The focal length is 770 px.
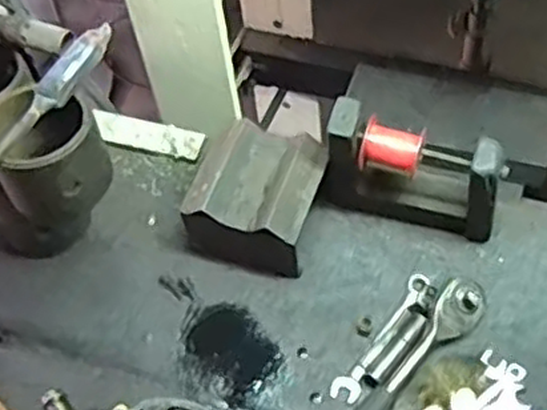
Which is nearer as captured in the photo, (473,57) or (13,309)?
(13,309)

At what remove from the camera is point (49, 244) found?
2.741 ft

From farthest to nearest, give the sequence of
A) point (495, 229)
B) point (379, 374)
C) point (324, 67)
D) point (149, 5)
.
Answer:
point (324, 67) → point (149, 5) → point (495, 229) → point (379, 374)

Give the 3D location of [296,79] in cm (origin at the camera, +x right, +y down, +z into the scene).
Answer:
(4.3, -23.6, 143.5)

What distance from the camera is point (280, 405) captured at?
0.72 meters

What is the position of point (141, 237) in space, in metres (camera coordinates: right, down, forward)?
(-0.141, 0.034, 0.842)

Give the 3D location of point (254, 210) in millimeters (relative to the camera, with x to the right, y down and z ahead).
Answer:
(-18, 5, 753)

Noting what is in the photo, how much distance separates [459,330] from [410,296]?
0.06 m

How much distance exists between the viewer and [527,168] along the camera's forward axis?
3.460 ft

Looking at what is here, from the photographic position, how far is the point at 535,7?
2.19 meters

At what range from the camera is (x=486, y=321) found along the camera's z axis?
745 millimetres

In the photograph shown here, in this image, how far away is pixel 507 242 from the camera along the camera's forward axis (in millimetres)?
790

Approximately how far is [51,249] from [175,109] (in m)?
0.31

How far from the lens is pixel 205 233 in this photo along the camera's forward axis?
81.8cm

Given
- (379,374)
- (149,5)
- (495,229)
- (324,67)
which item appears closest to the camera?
(379,374)

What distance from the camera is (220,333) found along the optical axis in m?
0.77

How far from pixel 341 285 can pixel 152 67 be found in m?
0.43

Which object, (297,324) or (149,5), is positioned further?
(149,5)

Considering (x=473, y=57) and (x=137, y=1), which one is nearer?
(x=137, y=1)

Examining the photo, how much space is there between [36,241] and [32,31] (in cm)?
23.3

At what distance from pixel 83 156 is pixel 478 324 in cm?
39.9

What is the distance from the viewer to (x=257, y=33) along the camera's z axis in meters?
1.37

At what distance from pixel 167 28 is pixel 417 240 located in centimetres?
42.1
